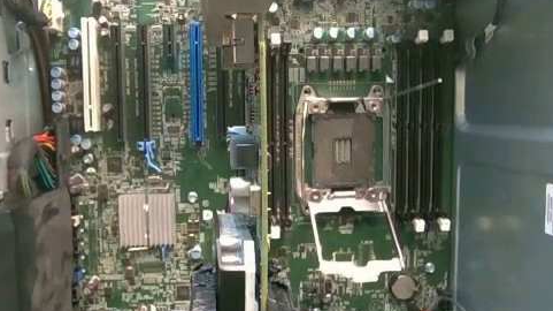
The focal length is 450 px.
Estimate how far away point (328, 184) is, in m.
0.368
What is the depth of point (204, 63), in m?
0.361
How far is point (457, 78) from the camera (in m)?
0.365
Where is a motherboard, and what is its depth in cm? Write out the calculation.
Location: (152, 104)
Edge pixels: (71, 133), (450, 128)
Size in pixels = √((450 − 71)² + (133 − 128)²) = 379 px
True size ≈ 30.8 cm
Distance = focal length × true size ÷ size in pixels = 450 × 30.8 ÷ 379 = 36.6 cm
